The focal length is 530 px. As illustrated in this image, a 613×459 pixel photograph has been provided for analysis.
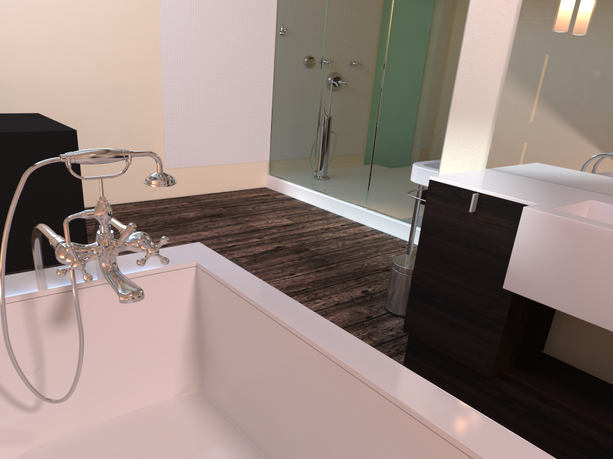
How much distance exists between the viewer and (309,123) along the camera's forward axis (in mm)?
4554

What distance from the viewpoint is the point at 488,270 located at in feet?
5.84

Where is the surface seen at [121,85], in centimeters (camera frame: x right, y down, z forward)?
(-141, -126, 404)

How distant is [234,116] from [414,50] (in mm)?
1794

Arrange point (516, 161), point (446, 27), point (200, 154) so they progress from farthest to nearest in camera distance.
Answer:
point (200, 154) > point (446, 27) > point (516, 161)

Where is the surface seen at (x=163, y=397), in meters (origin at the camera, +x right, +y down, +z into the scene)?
(-0.40, 0.42, 1.50)

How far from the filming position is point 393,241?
3.87 metres

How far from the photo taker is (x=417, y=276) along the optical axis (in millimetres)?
2034

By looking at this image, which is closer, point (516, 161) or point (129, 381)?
point (129, 381)

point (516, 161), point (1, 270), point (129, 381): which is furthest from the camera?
point (516, 161)

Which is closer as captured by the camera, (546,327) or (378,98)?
(546,327)

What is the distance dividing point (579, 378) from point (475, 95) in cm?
114

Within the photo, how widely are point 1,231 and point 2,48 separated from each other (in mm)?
1451

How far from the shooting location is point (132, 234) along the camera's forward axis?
121 cm

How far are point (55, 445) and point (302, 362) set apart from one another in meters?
0.67

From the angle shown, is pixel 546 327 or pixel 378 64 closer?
pixel 546 327

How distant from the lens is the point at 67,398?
1218mm

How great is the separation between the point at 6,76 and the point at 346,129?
243 cm

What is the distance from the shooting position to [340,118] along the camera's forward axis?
4.25 meters

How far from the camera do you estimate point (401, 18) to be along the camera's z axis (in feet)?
11.9

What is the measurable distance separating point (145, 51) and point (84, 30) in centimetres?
46

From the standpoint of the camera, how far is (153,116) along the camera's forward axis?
168 inches

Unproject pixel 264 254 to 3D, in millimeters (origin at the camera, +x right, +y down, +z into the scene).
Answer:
(-275, 24, 3456)
